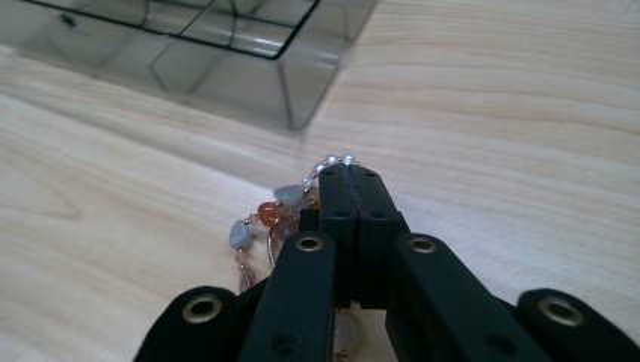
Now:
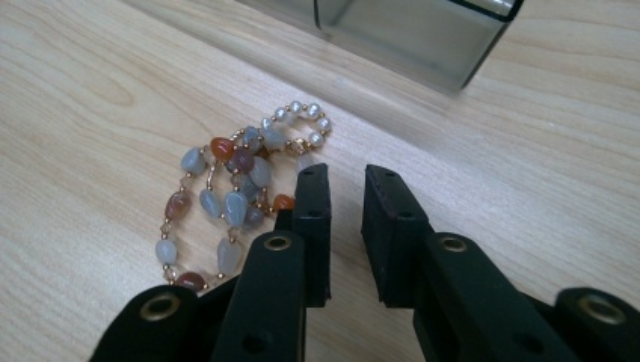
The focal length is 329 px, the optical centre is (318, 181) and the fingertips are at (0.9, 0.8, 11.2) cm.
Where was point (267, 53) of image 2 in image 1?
[130, 122]
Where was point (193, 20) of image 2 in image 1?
[68, 102]
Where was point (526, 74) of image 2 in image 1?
[362, 111]
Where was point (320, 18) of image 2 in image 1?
[169, 86]
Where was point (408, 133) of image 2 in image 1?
[253, 175]
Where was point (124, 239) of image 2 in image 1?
out of view
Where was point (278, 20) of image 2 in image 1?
[144, 94]
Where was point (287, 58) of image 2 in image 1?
[148, 124]
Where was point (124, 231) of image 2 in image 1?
out of view
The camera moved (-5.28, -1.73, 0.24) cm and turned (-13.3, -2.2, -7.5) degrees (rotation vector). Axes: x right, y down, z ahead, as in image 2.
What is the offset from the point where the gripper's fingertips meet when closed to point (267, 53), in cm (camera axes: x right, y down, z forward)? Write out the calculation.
Match in image 1: (130, 122)
Lens distortion: small
With the camera's turn undone = (130, 122) rotated by (13.3, 2.2, 7.5) degrees = (147, 15)
Parallax in x = 147 − 267 = -120 px
Pixels from centre = 147 − 318 = -171 px
Depth = (focal length × move right − pixels from centre × move ahead) / parallax = (329 × (-5.28) − (-171) × 0.24) / (-120) = (-1737.12 − (-41.04)) / (-120) = -1696.08 / (-120) = 14.1 cm
Right of the camera = (x − centre x) × depth / focal length = (267 − 318) × 14.1 / 329 = -2.2 cm
Down from the camera = (y − centre y) × depth / focal length = (53 − 181) × 14.1 / 329 = -5.5 cm
From the fingertips = (right, down, depth) − fingertips = (-2.2, -5.5, 14.1) − (0.9, 0.8, 11.2) = (-3.1, -6.3, 2.9) cm
Would closing now pinch that exact spot? no
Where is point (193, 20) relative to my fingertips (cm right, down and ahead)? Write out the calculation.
Match in image 1: (68, 102)
Lens distortion: small
With the camera's turn undone = (68, 102) rotated by (13.3, 2.2, 7.5) degrees = (82, -16)
Parallax in x = 82 − 193 = -111 px
Pixels from centre = 82 − 318 = -236 px
Depth = (focal length × move right − pixels from centre × move ahead) / parallax = (329 × (-5.28) − (-236) × 0.24) / (-111) = (-1737.12 − (-56.64)) / (-111) = -1680.48 / (-111) = 15.1 cm
Right of the camera = (x − centre x) × depth / focal length = (193 − 318) × 15.1 / 329 = -5.7 cm
Down from the camera = (y − centre y) × depth / focal length = (20 − 181) × 15.1 / 329 = -7.4 cm
From the fingertips = (right, down, depth) − fingertips = (-5.7, -7.4, 15.1) − (0.9, 0.8, 11.2) = (-6.6, -8.2, 3.9) cm
Would closing now pinch that exact spot? no
